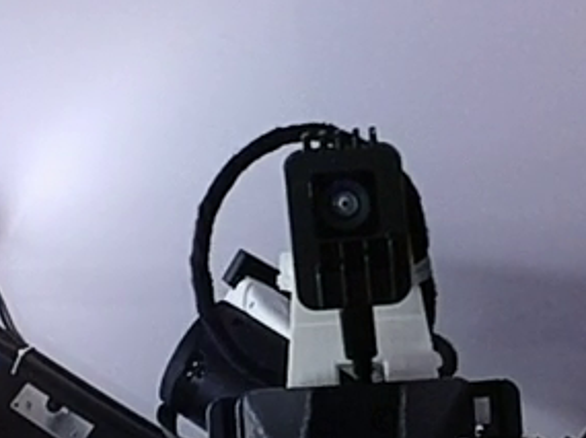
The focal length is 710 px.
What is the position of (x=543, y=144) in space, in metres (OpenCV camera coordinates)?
(0.260, -0.079, 0.700)

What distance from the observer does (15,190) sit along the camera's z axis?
2.536ft

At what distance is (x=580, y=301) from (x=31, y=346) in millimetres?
626

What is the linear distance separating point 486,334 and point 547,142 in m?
0.21

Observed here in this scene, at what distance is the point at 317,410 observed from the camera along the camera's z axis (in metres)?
0.20

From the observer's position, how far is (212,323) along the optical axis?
292mm

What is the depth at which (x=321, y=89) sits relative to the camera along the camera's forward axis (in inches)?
28.48

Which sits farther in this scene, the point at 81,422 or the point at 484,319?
the point at 81,422

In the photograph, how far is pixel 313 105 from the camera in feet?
2.38

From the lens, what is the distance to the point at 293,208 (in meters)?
0.22

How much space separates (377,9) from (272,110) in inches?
5.96

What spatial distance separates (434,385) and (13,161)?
69.3 cm

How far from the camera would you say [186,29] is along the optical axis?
28.90 inches

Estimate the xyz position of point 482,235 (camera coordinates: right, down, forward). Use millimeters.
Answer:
(197, 17, 716)

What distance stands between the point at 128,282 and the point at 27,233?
135 millimetres

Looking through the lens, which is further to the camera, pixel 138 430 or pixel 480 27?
pixel 138 430

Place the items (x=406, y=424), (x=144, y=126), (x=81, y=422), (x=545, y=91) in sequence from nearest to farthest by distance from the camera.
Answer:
(x=406, y=424)
(x=545, y=91)
(x=144, y=126)
(x=81, y=422)

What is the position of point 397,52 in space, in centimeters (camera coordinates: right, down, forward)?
(10.6, -17.3, 71.1)

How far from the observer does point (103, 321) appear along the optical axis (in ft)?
2.54

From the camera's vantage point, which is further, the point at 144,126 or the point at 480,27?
the point at 144,126

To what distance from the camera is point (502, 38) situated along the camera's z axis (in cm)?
69.6

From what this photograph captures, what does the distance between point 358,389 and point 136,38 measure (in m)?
0.62

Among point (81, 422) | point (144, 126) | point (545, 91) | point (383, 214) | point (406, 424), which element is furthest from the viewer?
point (81, 422)
